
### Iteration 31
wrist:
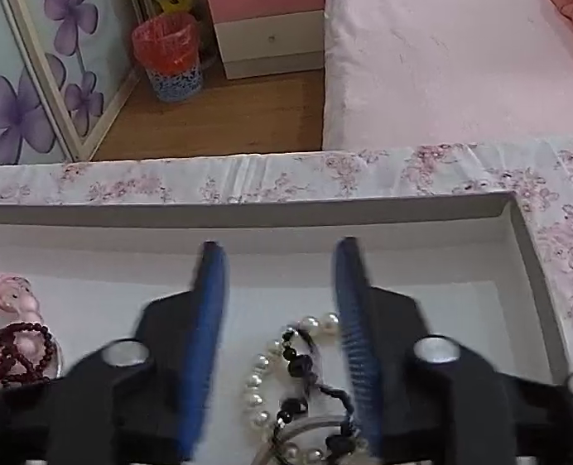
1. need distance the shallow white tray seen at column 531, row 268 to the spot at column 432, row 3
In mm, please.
1186 mm
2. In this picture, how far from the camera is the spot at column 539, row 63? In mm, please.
912 mm
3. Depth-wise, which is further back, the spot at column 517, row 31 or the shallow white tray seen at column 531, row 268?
the spot at column 517, row 31

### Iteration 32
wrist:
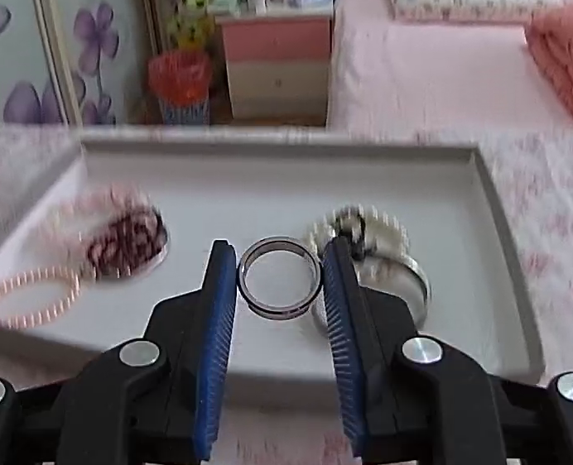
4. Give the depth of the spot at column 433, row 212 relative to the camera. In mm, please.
352 mm
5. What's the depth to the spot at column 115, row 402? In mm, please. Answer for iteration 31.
74 mm
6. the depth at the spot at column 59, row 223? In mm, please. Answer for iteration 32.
361 mm
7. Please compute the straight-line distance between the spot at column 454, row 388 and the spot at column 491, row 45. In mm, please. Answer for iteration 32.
1620 mm
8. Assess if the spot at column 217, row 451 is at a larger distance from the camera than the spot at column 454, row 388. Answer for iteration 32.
yes
